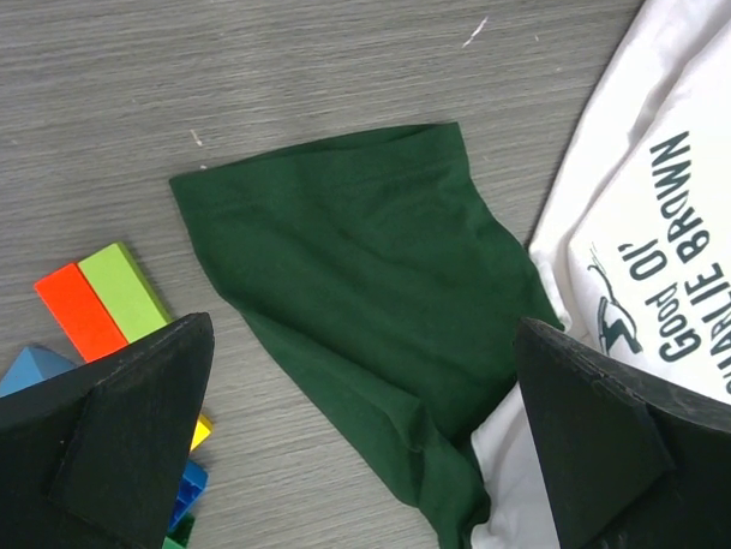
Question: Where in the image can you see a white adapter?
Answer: This image doesn't seem to have a white adapter in it.

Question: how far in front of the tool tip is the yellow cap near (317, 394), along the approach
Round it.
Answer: I can't see the yellow cap here.

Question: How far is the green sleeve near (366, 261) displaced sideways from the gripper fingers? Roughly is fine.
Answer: Lining my fingers up with the green sleeve near (366, 261) takes a sideways move of 1 millimetre to the right.

